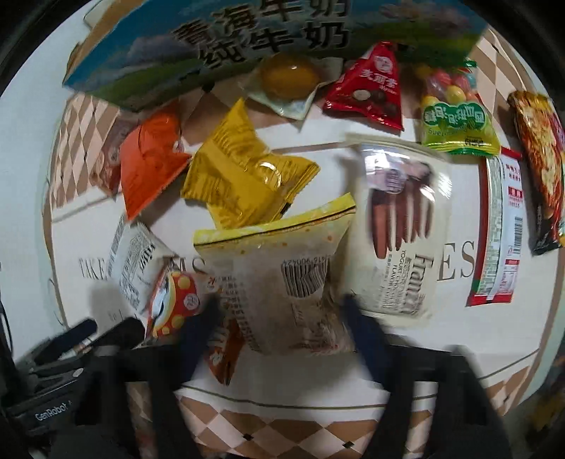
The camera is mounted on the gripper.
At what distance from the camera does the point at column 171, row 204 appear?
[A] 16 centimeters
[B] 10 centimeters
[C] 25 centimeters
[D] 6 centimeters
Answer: [A] 16 centimeters
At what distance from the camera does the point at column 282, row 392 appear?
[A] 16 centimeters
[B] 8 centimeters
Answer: [A] 16 centimeters
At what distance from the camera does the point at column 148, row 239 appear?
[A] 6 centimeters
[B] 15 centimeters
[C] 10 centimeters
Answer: [B] 15 centimeters
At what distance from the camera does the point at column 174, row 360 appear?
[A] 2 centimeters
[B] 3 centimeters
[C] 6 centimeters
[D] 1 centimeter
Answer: [C] 6 centimeters
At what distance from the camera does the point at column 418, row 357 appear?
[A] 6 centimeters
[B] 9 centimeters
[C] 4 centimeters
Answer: [A] 6 centimeters
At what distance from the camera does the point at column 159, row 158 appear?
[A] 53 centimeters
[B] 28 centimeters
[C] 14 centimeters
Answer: [C] 14 centimeters
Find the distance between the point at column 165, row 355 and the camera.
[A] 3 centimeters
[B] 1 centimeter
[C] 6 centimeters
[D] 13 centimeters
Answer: [C] 6 centimeters
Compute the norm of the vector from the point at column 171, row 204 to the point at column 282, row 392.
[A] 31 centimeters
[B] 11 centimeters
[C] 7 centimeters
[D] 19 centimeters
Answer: [D] 19 centimeters
